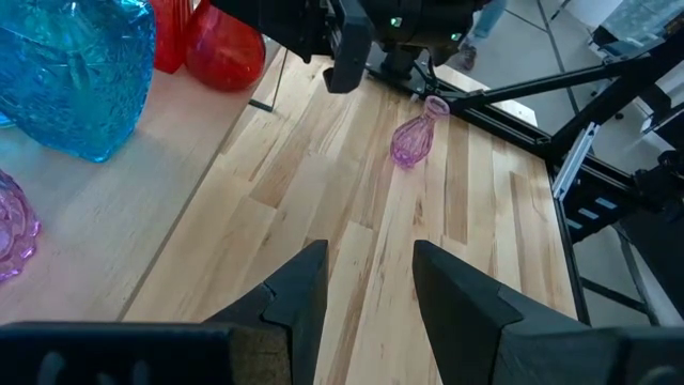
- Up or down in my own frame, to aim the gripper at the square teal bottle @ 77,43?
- Up.
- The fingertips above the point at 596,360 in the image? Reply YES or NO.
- YES.
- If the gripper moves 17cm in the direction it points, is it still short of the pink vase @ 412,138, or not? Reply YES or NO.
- YES.
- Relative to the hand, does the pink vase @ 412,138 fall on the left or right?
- Right.
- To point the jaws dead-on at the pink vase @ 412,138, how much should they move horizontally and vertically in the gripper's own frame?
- 89mm to the right, then 41mm down.
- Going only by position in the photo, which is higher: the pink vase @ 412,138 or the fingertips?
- The pink vase @ 412,138.
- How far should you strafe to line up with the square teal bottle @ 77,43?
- 137mm to the left.
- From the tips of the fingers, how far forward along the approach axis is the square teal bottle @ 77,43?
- 80mm.
